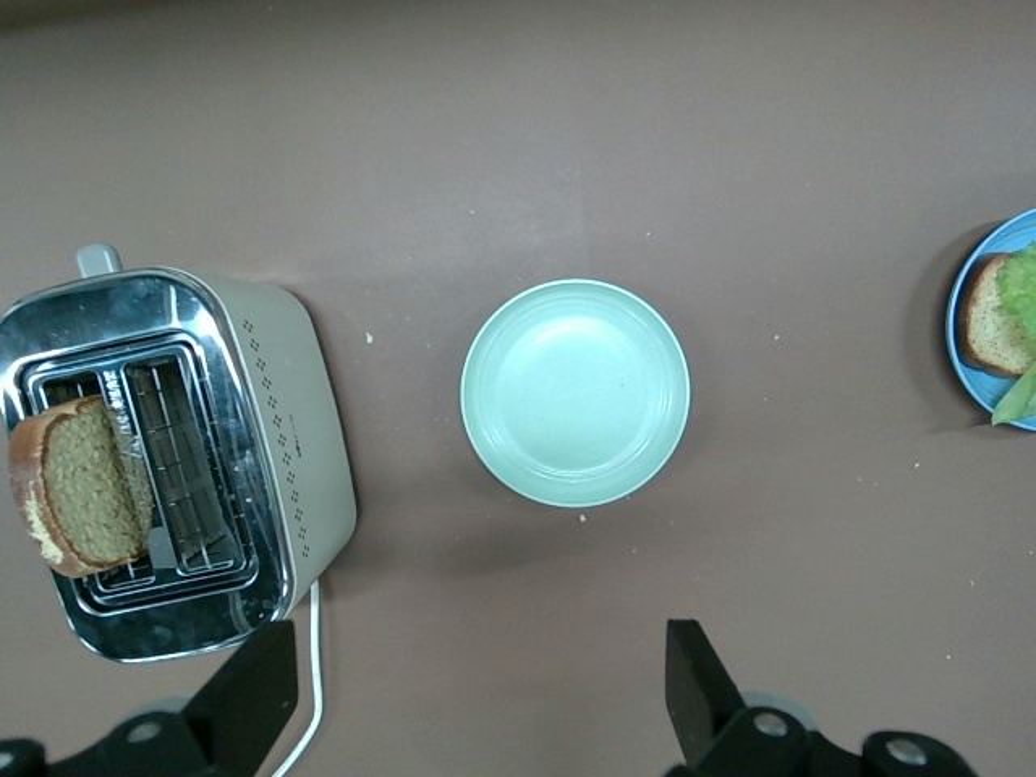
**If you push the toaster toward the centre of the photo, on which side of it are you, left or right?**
left

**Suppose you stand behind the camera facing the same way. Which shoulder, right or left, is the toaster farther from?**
right

